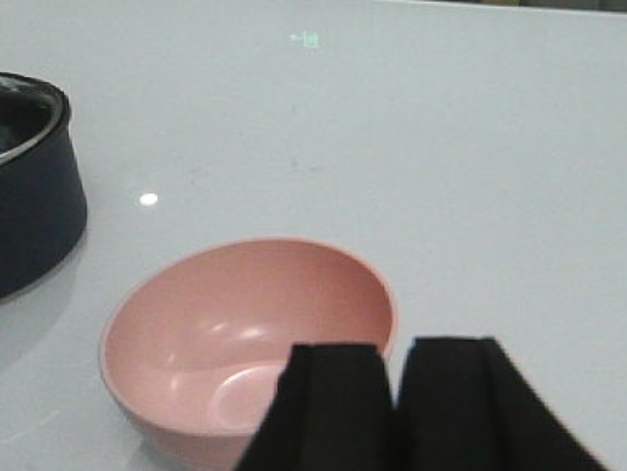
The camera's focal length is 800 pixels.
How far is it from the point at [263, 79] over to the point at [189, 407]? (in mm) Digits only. 419
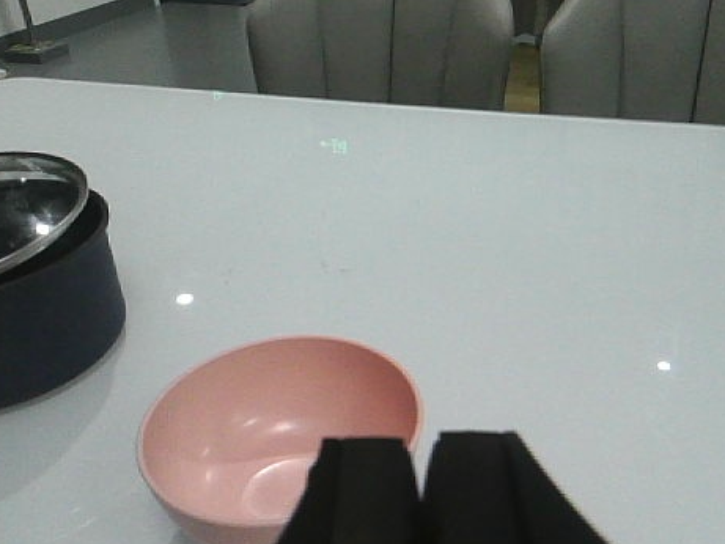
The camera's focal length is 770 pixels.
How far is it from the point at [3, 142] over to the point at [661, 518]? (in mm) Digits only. 824
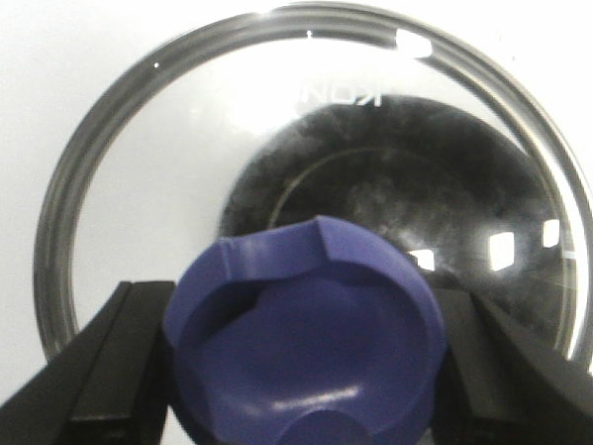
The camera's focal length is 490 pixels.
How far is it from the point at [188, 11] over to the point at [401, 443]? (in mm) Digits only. 312
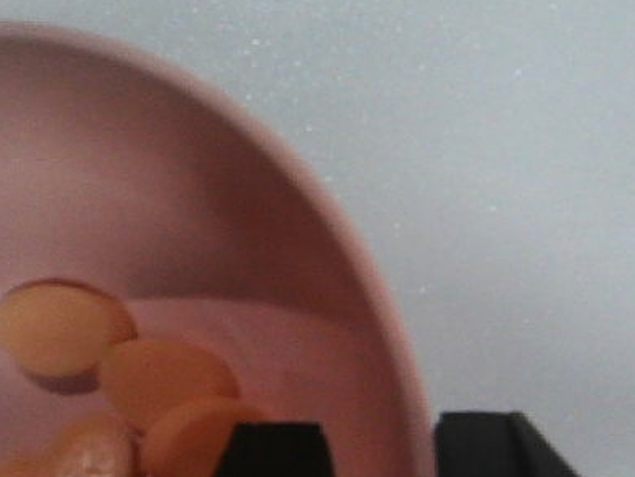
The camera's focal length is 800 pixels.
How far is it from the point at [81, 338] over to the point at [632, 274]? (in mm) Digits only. 109
